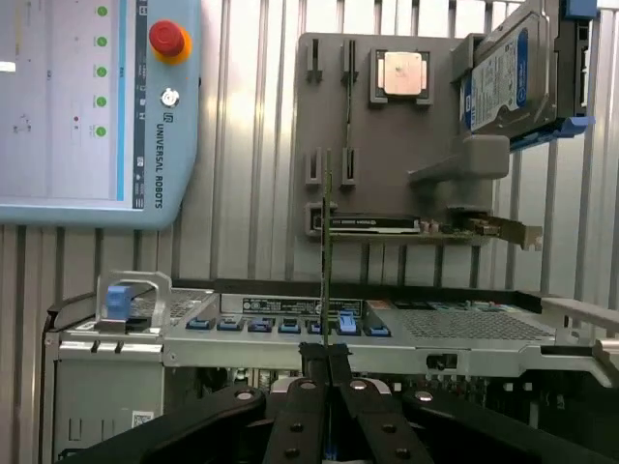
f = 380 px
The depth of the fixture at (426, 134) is 397mm.
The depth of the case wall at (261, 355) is 233mm.
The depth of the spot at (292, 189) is 400mm.
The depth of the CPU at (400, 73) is 380mm.
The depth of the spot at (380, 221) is 323mm.
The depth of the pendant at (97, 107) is 359mm.
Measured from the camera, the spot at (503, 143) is 261mm away.
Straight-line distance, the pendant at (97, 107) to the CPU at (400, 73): 298mm.
